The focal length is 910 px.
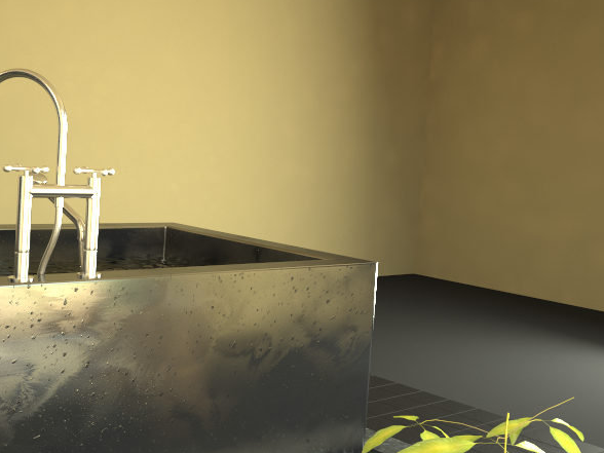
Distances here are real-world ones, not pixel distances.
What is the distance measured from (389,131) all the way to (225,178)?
174 centimetres

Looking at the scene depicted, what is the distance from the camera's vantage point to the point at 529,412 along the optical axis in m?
3.90

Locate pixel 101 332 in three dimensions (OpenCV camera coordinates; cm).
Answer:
(-46, 24, 210)

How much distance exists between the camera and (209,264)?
124 inches

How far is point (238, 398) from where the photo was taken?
2392 millimetres

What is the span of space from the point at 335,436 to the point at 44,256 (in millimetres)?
1049

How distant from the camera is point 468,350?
16.6 ft

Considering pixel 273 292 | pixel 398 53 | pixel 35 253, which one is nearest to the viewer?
pixel 273 292

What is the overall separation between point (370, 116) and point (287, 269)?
511 centimetres

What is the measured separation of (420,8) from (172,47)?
101 inches

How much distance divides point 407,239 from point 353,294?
17.5 feet

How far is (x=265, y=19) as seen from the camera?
6.58 meters

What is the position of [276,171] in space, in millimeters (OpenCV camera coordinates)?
(-187, -416, 6821)

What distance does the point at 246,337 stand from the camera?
2.39 metres

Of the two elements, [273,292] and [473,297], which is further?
[473,297]

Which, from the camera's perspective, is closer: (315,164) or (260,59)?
(260,59)

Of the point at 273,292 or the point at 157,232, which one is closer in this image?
the point at 273,292

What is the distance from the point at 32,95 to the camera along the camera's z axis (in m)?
5.47

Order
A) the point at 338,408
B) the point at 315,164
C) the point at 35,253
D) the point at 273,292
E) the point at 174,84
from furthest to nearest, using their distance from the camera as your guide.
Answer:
the point at 315,164 > the point at 174,84 > the point at 35,253 > the point at 338,408 > the point at 273,292

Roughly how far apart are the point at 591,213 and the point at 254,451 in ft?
16.1

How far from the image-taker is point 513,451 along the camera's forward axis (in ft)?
11.1

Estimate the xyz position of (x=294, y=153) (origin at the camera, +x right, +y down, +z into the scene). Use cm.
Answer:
(-6, -55, 692)

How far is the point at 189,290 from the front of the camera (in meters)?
2.25
